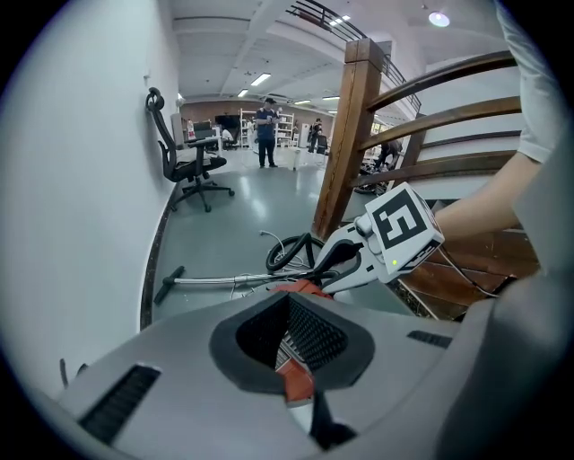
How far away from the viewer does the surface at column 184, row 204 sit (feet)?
4.1 feet

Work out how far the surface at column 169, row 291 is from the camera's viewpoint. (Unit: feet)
1.9 feet

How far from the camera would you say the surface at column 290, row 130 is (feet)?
15.4 feet

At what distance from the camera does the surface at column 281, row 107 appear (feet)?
14.3 feet

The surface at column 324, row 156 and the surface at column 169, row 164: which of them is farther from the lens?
the surface at column 324, row 156

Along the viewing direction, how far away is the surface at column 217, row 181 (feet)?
5.9 feet

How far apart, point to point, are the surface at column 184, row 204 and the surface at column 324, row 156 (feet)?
13.7 feet

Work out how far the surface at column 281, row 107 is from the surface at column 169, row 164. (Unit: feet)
18.3 feet

